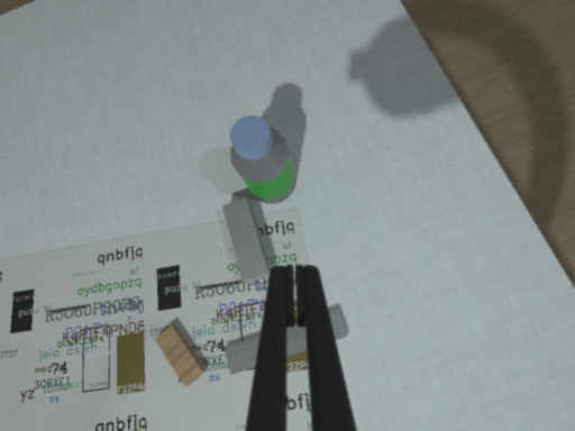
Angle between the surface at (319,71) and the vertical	90 deg
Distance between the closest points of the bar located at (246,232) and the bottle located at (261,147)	8 mm
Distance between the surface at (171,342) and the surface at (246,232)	117 mm
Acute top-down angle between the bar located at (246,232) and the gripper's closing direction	73 deg
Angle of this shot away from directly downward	18 deg
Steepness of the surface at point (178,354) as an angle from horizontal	0 deg
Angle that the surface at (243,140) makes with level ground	0 deg
